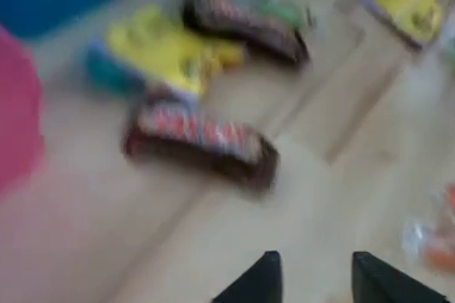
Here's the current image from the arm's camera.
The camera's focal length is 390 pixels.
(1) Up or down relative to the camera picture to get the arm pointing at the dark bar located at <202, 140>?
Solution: Up, in the camera frame.
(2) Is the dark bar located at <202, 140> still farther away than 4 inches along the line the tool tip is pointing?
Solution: yes
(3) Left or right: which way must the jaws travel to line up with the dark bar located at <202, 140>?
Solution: I'm going with left.
